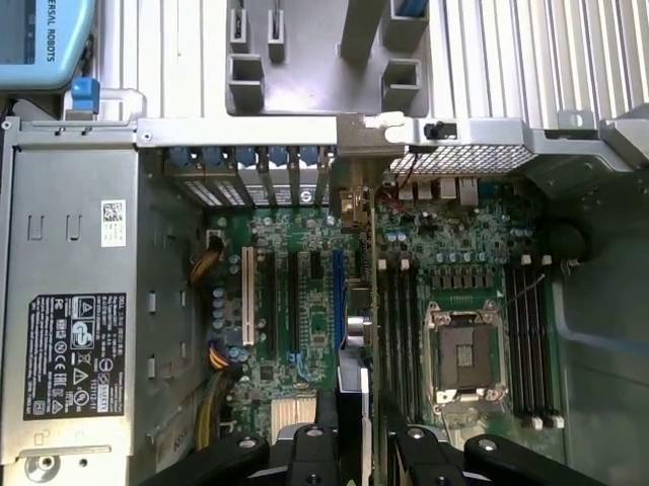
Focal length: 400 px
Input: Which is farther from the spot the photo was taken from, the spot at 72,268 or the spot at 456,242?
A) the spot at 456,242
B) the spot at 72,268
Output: A) the spot at 456,242
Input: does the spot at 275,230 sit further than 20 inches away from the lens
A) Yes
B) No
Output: B) No
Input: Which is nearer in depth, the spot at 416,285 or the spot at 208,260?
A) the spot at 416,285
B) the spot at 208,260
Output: B) the spot at 208,260
